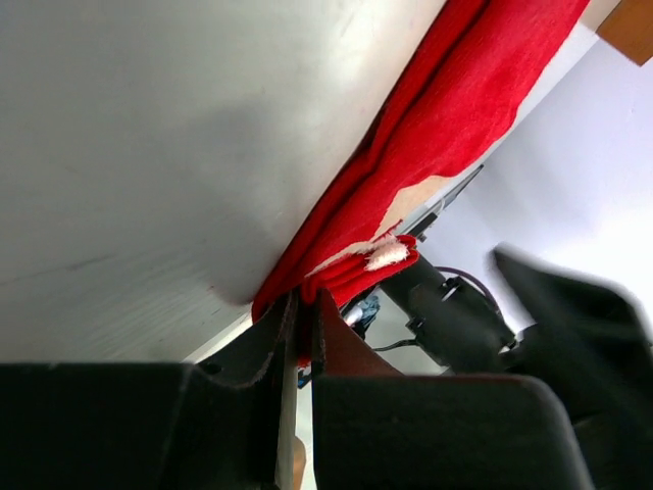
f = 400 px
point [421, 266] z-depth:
0.452m
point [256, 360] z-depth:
0.079m
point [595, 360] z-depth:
0.164m
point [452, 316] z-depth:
0.420m
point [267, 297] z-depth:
0.135m
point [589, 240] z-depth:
0.599m
